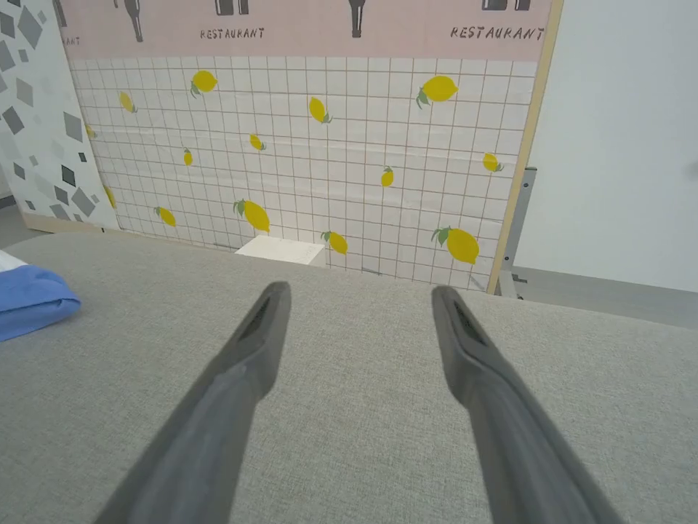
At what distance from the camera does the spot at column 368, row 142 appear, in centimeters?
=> 86 centimeters
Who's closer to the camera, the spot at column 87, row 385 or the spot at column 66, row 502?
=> The spot at column 66, row 502
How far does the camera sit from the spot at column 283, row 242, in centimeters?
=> 105 centimeters
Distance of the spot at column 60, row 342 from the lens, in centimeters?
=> 33 centimeters
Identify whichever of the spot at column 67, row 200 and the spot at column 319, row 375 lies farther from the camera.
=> The spot at column 67, row 200
